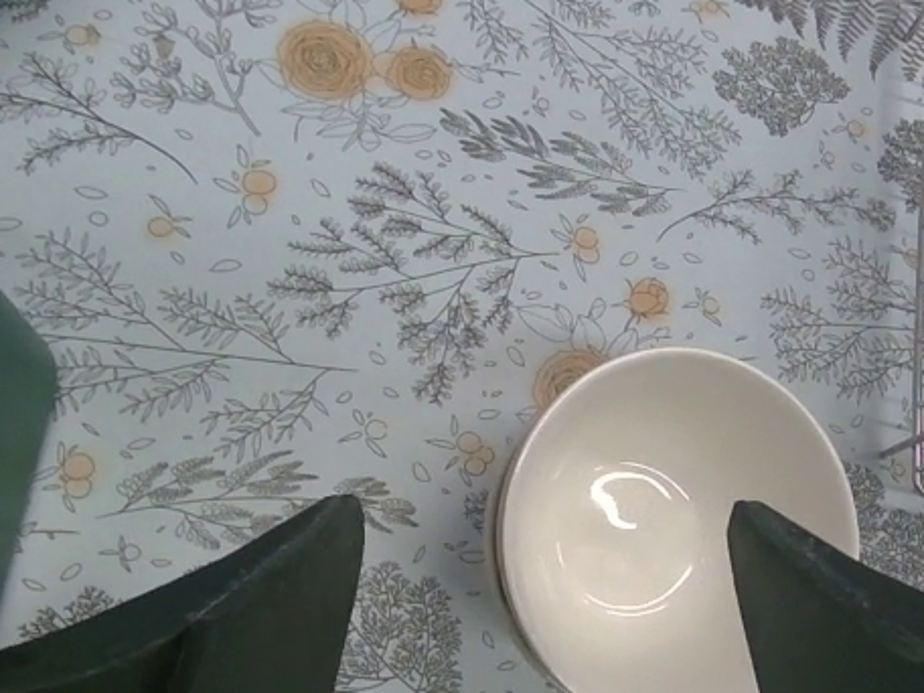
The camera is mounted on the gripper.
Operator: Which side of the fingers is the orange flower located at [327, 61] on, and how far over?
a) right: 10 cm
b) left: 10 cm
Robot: b
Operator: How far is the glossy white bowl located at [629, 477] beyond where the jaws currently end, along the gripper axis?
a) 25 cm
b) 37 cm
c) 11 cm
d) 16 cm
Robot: c
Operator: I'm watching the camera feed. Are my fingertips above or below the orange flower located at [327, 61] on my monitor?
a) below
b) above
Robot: a
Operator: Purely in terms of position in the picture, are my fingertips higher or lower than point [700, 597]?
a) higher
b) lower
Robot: a
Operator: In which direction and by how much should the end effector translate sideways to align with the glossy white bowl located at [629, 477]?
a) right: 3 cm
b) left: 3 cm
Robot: a
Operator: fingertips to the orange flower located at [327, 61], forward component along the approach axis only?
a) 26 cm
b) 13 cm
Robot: a
